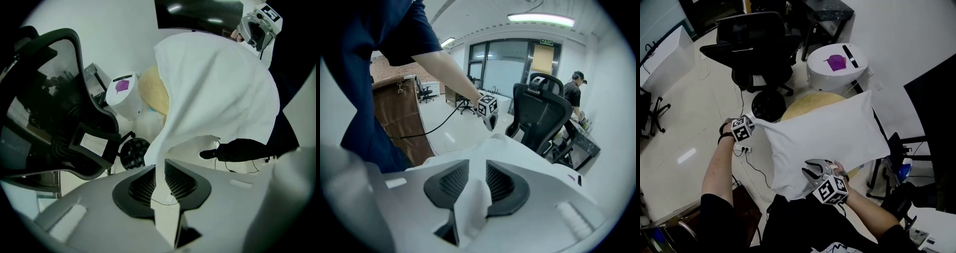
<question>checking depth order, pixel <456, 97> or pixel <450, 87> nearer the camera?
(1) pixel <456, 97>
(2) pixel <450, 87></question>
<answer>2</answer>
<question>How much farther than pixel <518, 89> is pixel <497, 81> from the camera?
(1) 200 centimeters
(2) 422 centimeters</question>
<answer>1</answer>
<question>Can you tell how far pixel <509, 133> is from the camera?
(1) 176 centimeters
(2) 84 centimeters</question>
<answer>2</answer>
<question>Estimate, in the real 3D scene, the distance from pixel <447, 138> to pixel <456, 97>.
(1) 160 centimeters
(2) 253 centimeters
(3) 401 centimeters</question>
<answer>1</answer>
